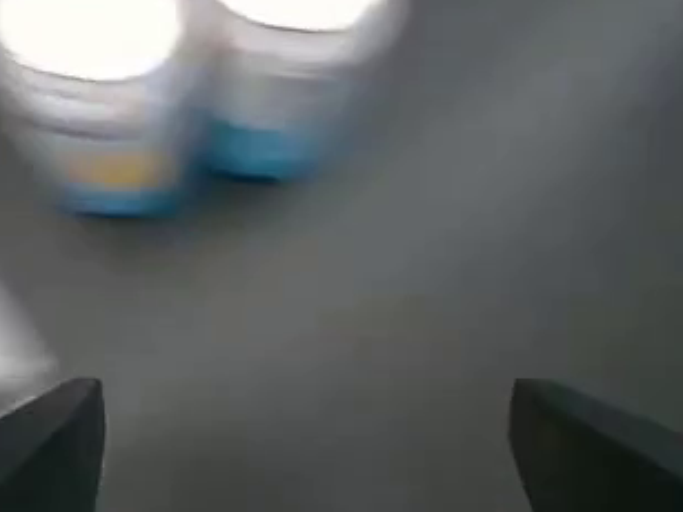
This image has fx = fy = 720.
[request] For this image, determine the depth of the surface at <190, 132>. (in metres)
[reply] I'd say 0.29 m.
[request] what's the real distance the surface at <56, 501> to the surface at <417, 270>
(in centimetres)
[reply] Looks like 27 cm.
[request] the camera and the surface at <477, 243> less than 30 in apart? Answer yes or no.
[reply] yes
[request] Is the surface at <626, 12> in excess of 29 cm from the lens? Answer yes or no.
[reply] yes
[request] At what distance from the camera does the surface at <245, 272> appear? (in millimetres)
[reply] Roughly 326 mm.
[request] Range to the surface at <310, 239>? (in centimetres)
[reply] 34 cm, roughly.
